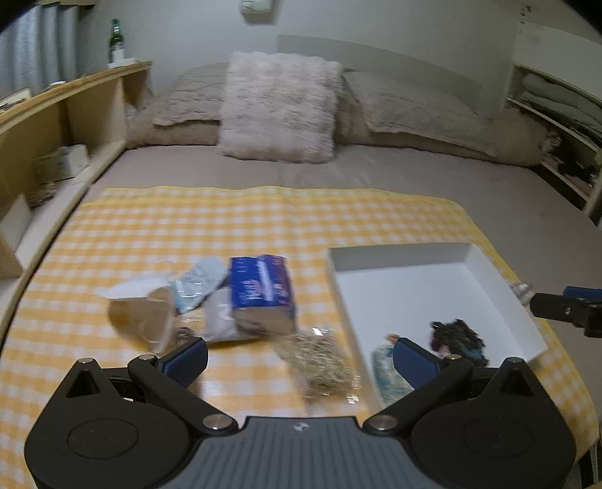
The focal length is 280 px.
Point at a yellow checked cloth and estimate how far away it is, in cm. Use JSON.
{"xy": [116, 238], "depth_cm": 45.8}
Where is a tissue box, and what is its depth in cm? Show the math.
Location: (262, 292)
Opposite edges: (231, 297), (292, 293)
Apparent size = √((292 − 231)² + (297 − 293)²) = 61 px
True size ≈ 7.7 cm
Distance = focal length × true size / apparent size = 280 × 7.7 / 61 = 35.3 cm
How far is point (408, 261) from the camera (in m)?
0.486
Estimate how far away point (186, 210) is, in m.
0.558
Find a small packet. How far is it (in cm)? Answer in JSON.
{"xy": [207, 274], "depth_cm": 40.9}
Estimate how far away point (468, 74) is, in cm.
104.8
